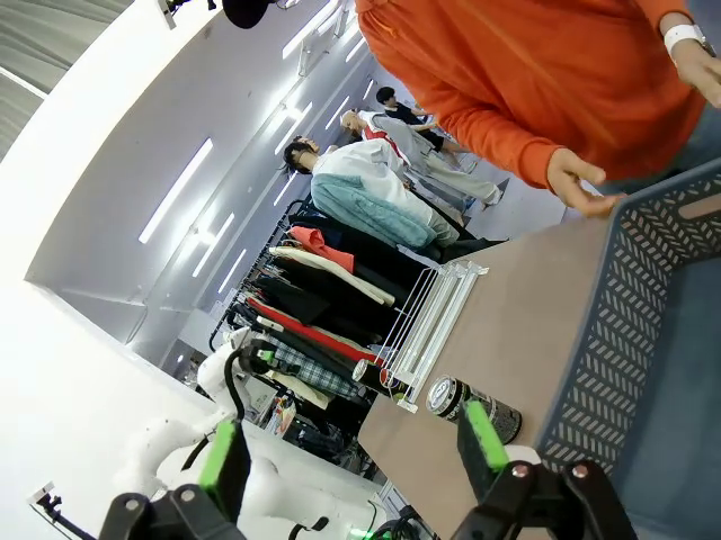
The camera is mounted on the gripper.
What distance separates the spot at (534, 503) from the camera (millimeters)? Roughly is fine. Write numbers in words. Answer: eighty-two millimetres
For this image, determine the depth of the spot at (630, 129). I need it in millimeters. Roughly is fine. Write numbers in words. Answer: four hundred fifteen millimetres
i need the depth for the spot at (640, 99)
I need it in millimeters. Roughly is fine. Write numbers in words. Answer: three hundred eighty millimetres
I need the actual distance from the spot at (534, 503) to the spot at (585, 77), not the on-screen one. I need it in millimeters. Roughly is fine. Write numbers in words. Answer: four hundred seventy-seven millimetres
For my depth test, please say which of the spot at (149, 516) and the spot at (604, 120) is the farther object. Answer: the spot at (604, 120)
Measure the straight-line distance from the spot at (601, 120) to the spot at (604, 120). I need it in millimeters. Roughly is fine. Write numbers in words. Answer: five millimetres
